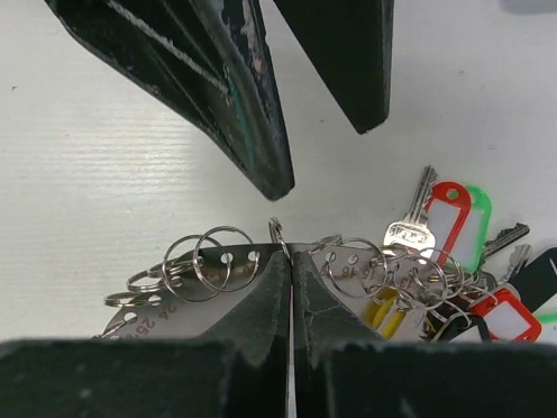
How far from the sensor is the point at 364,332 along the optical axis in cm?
8.1

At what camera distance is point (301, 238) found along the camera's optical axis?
0.718ft

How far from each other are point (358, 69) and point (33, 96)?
0.576ft

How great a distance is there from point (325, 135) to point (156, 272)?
4.29 inches

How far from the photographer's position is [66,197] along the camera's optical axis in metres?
0.221

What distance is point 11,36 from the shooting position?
0.231 metres

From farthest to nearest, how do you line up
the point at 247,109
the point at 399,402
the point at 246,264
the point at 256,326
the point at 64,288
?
the point at 64,288 → the point at 246,264 → the point at 247,109 → the point at 256,326 → the point at 399,402

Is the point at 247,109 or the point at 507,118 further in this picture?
the point at 507,118

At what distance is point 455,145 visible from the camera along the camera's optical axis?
0.738 feet

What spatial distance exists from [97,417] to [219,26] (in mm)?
77

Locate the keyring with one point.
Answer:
[215,260]

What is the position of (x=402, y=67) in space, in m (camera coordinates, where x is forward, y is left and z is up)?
(0.229, -0.066, 0.075)

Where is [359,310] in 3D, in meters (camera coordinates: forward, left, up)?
(0.168, -0.032, -0.039)

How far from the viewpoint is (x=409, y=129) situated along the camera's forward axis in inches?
8.89

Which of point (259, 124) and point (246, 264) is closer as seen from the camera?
point (259, 124)

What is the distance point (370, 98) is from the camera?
0.463 ft

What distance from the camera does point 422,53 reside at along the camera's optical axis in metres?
0.230

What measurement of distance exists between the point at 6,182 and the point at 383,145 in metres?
0.191
